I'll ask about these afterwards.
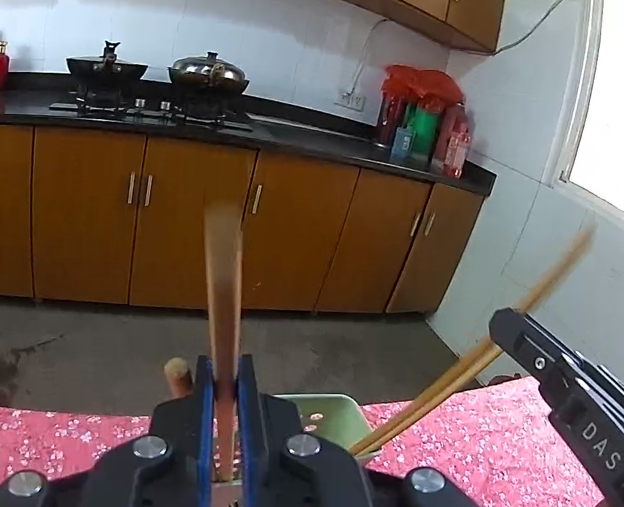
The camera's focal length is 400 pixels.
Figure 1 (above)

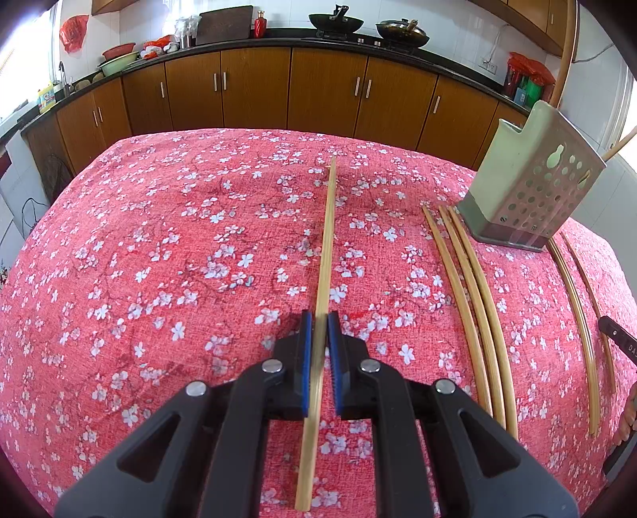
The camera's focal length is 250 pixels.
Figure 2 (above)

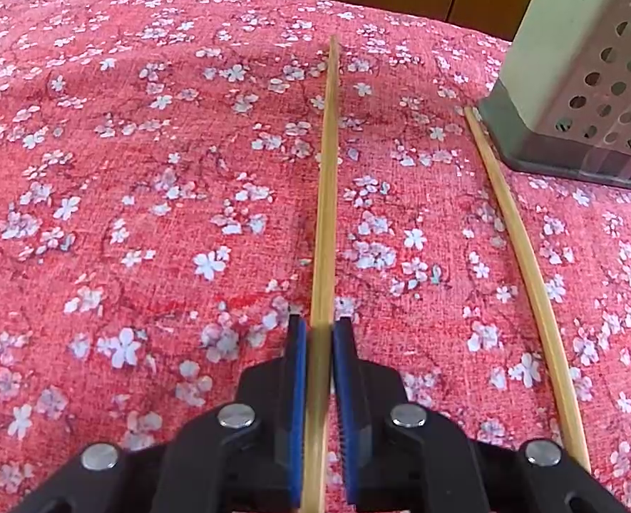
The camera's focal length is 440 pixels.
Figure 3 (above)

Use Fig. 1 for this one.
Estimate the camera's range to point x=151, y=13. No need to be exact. 1.4 m
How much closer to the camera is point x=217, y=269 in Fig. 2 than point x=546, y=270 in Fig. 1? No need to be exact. 1.4 m
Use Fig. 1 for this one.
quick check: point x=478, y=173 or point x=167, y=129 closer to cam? point x=167, y=129
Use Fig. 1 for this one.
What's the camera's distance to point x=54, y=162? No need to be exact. 1.1 m
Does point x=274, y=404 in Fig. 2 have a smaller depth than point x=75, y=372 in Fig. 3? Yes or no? yes
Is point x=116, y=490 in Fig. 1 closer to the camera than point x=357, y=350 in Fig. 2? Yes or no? yes
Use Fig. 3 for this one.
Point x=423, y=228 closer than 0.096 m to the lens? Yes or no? no
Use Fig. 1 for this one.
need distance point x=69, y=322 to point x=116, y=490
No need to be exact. 1.5 m
